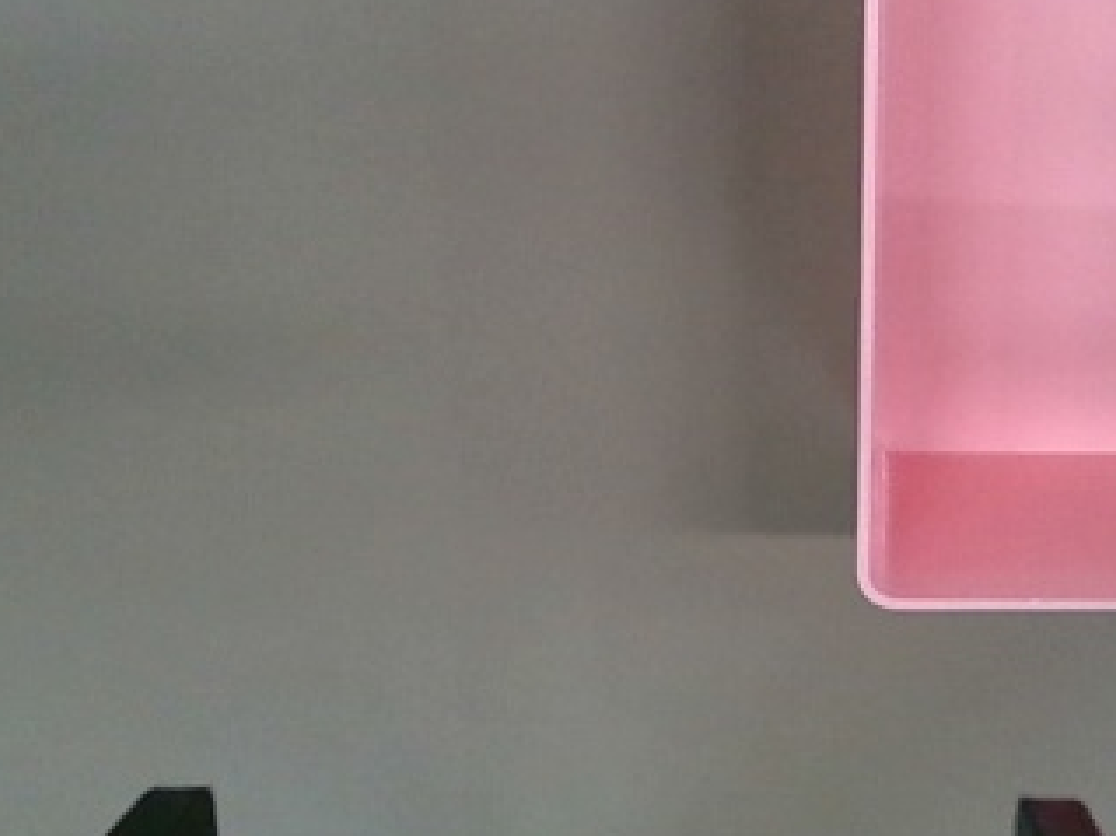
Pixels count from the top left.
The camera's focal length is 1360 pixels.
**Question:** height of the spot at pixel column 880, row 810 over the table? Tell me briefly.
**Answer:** It's 0.000 metres up.

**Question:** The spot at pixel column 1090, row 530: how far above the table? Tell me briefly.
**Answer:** It's 0.058 metres up.

